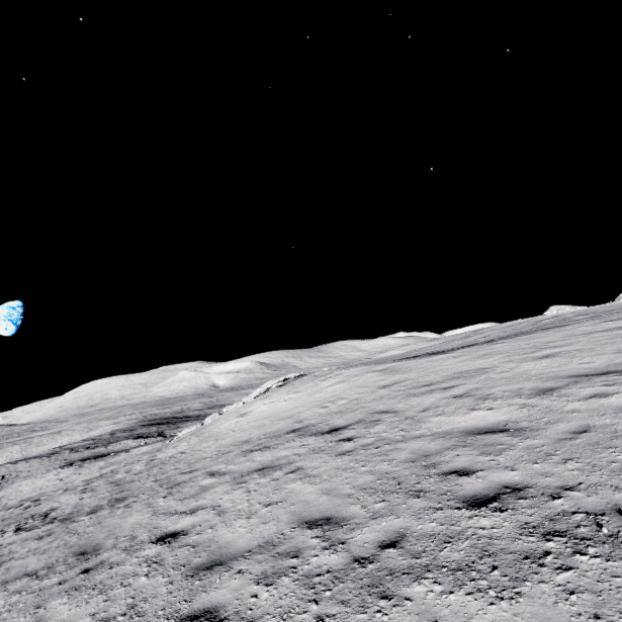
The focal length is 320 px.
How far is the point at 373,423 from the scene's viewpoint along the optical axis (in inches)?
381

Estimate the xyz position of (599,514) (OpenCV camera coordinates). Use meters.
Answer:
(3.13, 2.22, 3.51)

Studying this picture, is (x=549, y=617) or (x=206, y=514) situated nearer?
(x=549, y=617)

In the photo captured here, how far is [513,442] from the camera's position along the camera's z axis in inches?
233

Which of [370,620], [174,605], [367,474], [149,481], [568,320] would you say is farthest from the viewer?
[568,320]

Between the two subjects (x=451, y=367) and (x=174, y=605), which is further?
(x=451, y=367)

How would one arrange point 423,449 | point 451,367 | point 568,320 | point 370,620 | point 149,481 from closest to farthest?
point 370,620 < point 423,449 < point 149,481 < point 451,367 < point 568,320

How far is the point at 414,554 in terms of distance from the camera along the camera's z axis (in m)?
3.66

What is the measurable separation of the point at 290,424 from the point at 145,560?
7.50 metres

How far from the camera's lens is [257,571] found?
14.0 feet

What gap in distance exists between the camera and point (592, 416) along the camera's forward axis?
6129mm

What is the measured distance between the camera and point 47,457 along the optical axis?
45212 millimetres

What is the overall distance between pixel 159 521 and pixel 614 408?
32.3 feet

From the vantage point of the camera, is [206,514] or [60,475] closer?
[206,514]

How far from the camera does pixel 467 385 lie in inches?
409

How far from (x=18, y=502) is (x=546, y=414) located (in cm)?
3056

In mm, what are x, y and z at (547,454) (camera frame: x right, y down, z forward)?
(3750, 2298, 5118)

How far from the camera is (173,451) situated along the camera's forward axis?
16788mm

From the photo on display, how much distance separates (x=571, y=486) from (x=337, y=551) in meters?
3.10

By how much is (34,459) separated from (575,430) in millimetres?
61663

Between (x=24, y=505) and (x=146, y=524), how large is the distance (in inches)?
724

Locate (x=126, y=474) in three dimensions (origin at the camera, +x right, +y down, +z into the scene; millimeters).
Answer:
(-8637, 7777, 15254)

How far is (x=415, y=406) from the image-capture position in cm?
1004
